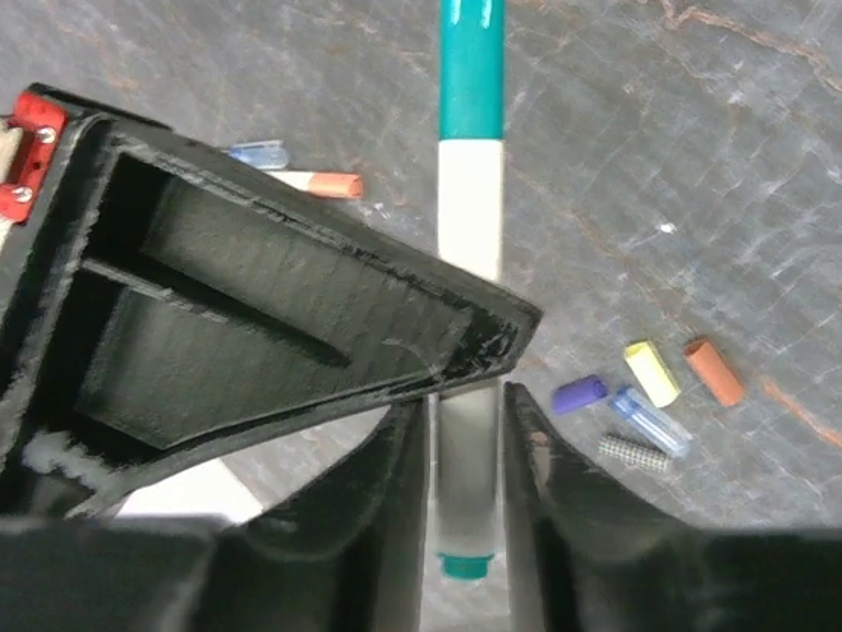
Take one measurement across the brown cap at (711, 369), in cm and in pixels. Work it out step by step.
Physical size ≈ 3.4 cm
Opposite edges: (692, 342), (736, 403)
Size in the image = sqrt((736 - 692)^2 + (403 - 342)^2) = 75 px
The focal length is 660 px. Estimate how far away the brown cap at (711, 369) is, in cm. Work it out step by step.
Depth = focal length * physical size / size in the image = 660 * 3.4 / 75 = 29.9 cm
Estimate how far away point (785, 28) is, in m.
0.210
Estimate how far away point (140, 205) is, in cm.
11.7
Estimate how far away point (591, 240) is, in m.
0.291
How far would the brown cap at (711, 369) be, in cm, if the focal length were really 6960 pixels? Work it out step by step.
Depth = focal length * physical size / size in the image = 6960 * 3.4 / 75 = 315.5 cm
